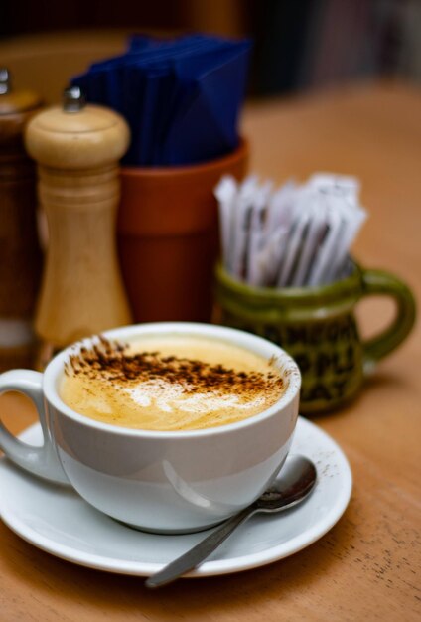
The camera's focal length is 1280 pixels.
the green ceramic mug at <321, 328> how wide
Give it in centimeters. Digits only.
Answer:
9.1
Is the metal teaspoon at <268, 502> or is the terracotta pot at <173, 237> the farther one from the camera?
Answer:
terracotta pot
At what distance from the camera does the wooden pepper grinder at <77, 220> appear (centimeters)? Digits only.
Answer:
73.6
